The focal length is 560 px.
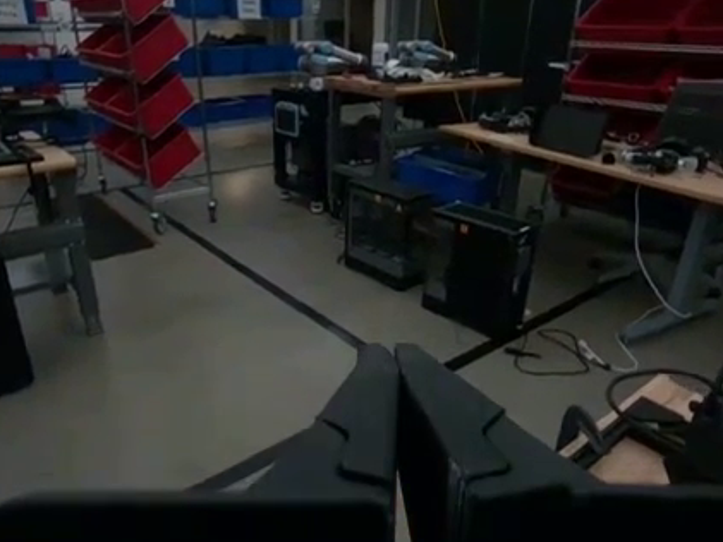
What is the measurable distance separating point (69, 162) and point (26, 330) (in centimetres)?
90.4

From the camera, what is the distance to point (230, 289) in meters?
3.018

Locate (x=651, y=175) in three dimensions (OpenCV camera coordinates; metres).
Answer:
(1.241, -0.409, 2.444)

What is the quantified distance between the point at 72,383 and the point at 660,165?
2.662 m

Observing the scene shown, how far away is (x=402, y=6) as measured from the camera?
5.191 meters

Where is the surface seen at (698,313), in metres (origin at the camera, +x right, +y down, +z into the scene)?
(1.628, 0.205, 2.766)

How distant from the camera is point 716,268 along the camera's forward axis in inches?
120.19

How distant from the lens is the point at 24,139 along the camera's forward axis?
235.5cm

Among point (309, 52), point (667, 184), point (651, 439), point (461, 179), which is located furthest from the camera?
point (309, 52)

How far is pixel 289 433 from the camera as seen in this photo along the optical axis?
1994 millimetres

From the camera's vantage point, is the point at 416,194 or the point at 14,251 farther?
the point at 416,194

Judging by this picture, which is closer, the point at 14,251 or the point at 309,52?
the point at 14,251

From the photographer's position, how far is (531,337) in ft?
8.644

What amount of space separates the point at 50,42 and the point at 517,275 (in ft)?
14.691

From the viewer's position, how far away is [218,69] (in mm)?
5235

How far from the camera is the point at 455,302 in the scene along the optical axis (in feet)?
9.006

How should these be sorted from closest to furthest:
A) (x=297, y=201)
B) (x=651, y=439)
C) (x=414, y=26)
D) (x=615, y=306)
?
1. (x=651, y=439)
2. (x=615, y=306)
3. (x=297, y=201)
4. (x=414, y=26)

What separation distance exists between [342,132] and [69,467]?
2.887 m

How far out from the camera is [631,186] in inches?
121.17

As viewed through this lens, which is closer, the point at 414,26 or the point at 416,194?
the point at 416,194

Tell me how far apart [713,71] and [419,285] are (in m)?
2.037

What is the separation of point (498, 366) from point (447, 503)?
2434mm

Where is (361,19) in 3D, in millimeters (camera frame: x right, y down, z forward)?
(-9, -2470, 5466)
